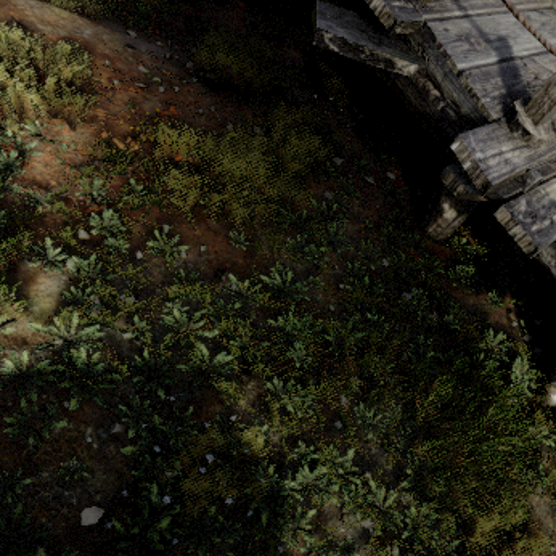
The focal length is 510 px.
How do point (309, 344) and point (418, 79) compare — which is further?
point (418, 79)

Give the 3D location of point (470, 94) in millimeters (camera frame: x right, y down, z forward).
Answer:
(1697, -1577, 4609)

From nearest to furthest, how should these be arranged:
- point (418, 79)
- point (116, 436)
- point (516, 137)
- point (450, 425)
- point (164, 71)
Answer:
point (116, 436)
point (450, 425)
point (516, 137)
point (418, 79)
point (164, 71)

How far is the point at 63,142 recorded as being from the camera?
456 centimetres

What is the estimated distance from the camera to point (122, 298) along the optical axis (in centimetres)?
387

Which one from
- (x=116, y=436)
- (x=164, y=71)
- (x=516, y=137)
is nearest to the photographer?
(x=116, y=436)

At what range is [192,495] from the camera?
3.31 m

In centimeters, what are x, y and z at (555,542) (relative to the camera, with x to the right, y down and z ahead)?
(237, 226, 379)

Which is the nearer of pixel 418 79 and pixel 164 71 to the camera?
pixel 418 79

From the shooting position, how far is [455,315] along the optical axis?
4.84 meters

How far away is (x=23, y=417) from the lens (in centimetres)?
321

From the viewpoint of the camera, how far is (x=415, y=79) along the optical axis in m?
4.90

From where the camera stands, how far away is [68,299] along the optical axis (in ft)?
12.2

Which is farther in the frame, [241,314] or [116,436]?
[241,314]

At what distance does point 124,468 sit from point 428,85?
13.3ft

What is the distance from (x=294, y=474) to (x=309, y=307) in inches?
55.3

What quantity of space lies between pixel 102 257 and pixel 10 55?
5.90ft

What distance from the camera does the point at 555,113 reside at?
4431 millimetres

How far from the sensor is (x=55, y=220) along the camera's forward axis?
4.12 m

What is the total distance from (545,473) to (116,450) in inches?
149

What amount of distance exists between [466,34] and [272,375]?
358 centimetres

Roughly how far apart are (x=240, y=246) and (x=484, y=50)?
114 inches

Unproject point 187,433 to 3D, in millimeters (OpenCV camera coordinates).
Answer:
(-585, 1034, 3413)
